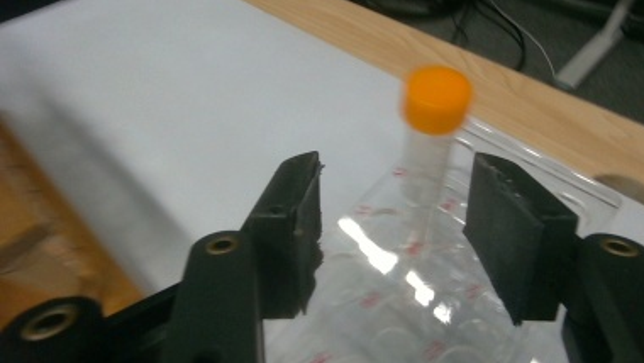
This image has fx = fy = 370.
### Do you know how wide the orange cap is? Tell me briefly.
roughly 0.8 inches

